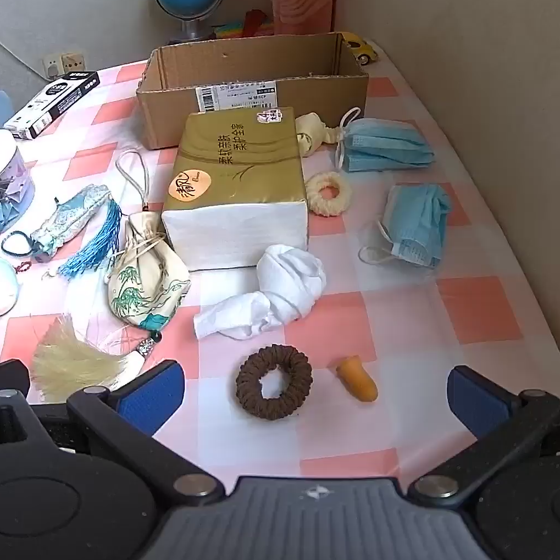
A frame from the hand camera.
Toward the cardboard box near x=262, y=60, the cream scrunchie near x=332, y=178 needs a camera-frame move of 3 inches to the left, 7 inches up and 4 inches forward.
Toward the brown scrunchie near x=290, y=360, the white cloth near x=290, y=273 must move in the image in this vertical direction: down.
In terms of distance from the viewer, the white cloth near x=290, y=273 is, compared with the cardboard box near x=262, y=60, closer.
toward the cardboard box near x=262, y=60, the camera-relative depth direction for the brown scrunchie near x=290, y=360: farther
